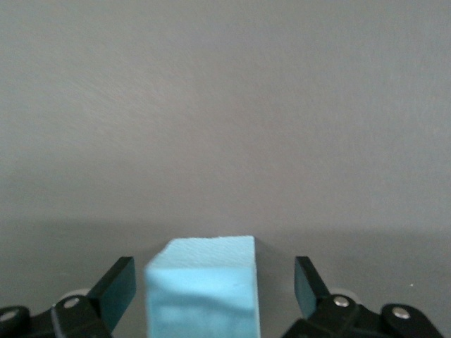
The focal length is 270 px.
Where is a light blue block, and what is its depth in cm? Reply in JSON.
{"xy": [201, 281], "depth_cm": 13.4}
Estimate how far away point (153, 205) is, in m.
0.195
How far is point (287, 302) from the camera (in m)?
0.192
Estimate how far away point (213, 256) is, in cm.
15.3
